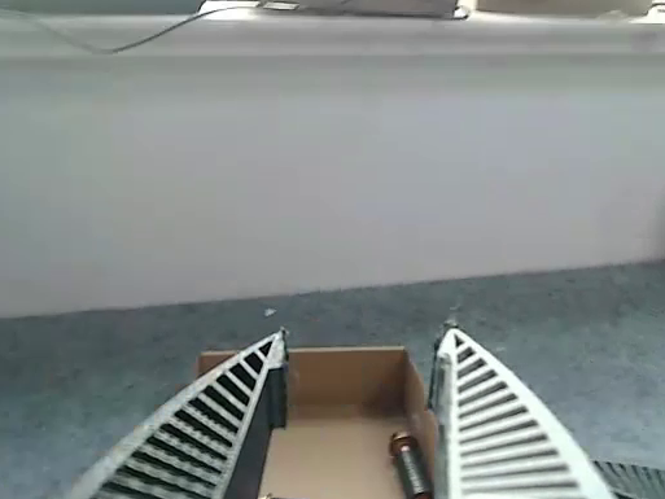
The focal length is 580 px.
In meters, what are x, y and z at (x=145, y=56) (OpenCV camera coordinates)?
(-0.147, -0.152, 0.461)

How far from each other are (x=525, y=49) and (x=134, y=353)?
0.428 meters

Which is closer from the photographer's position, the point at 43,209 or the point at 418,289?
the point at 43,209

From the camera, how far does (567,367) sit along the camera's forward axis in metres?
0.497

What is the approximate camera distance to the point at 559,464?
0.308 ft

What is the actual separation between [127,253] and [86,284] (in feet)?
0.164

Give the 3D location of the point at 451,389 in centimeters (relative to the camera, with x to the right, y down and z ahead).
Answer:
(2.4, 2.8, 11.7)

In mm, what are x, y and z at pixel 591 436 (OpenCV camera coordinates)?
(186, 134, 423)

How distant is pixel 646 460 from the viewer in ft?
1.325

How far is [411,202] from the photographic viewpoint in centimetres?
57.8

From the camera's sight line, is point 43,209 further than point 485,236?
No

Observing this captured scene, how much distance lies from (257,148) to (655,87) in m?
0.394

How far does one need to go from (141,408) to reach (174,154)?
0.213 metres

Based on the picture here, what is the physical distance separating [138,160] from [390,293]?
10.82 inches

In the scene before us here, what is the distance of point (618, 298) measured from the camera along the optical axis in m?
0.601

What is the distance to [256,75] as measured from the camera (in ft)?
1.603

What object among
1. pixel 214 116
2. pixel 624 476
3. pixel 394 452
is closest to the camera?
pixel 624 476

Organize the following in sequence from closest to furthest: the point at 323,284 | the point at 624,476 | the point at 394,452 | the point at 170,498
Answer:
the point at 170,498 → the point at 624,476 → the point at 394,452 → the point at 323,284

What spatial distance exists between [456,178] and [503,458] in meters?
0.501

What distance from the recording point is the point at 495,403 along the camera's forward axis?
0.111 metres

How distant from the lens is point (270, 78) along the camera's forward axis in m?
0.493

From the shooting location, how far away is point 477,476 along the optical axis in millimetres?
92

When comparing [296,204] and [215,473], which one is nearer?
[215,473]
